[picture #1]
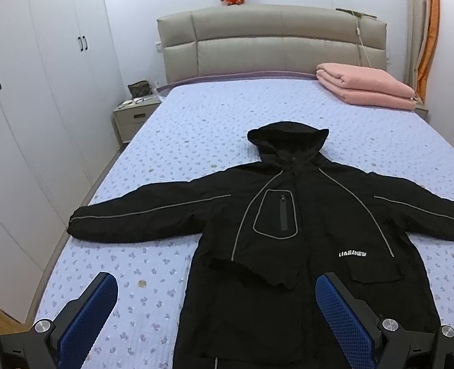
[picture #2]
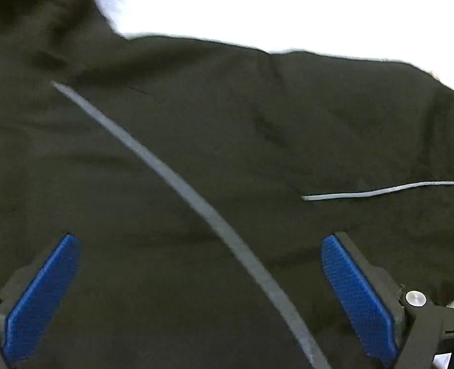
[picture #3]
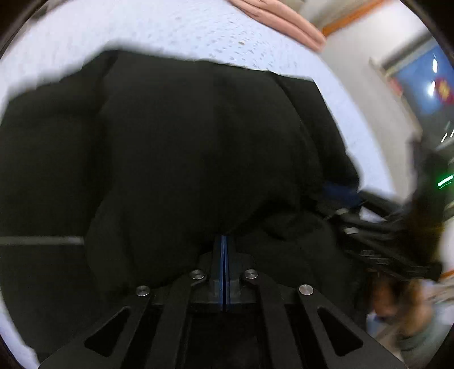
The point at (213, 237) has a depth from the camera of 0.1m.
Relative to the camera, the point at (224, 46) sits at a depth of 0.3m.
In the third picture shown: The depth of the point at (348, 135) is 0.4m.
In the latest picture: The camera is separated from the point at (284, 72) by 0.4m.
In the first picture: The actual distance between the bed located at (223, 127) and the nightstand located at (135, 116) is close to 1.2m.
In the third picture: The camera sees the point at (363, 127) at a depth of 0.6m.
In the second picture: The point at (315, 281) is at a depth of 0.2m.
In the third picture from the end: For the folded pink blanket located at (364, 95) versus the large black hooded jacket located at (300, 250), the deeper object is the folded pink blanket.
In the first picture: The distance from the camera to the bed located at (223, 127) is 1.1m.
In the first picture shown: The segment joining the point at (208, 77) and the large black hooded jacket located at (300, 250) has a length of 1.7m.
